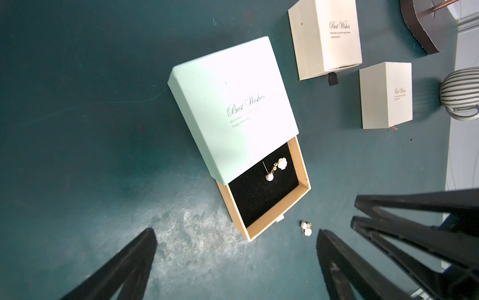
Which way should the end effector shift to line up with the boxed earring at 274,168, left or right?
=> Right.
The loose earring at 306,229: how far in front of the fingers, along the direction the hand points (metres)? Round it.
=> About 0.09 metres.
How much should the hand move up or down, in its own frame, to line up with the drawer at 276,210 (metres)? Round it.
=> Down by 0.05 metres.
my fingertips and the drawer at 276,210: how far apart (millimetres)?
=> About 93 millimetres.
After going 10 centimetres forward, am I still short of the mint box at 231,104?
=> No.
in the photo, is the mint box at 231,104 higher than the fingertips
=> Yes.
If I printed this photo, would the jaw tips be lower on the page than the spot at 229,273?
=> No.
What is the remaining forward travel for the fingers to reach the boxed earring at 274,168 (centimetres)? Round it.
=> About 9 centimetres.
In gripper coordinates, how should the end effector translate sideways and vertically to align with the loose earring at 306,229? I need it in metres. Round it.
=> Right by 0.09 metres / down by 0.10 metres.
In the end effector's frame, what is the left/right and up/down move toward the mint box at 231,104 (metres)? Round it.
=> Left by 0.01 metres / up by 0.06 metres.
